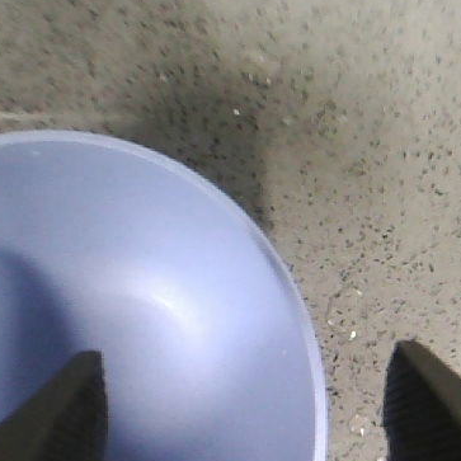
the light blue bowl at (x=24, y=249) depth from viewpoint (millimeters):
216
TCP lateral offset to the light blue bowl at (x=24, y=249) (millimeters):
77 left
